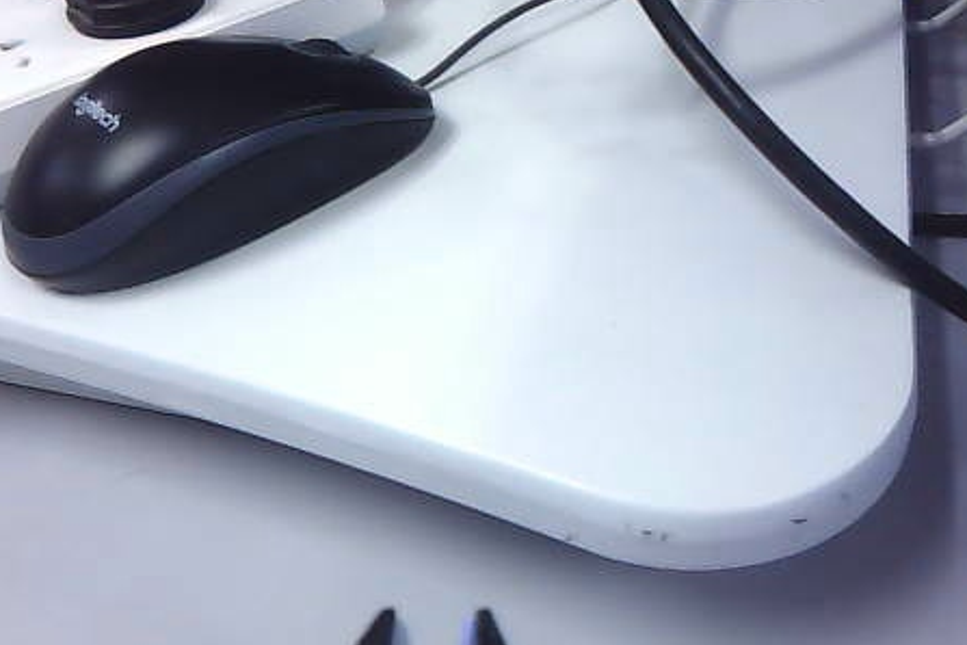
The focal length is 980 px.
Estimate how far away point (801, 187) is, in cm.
21.6
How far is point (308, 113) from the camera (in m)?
0.24
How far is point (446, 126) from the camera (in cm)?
27.5
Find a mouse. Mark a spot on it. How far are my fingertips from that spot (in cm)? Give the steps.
Where the fingertips would meet: pixel (433, 626), depth ≈ 9.6 cm
Mouse: pixel (210, 161), depth ≈ 22.7 cm
Ahead = object depth - fingertip depth = 22.7 - 9.6 = 13.1 cm
Right of the fingertips ≈ -6.4 cm
Down from the fingertips ≈ -5.6 cm
Distance = √(ahead² + right² + down²) = √(13.1² + (-6.4)² + (-5.6)²) = 15.6 cm
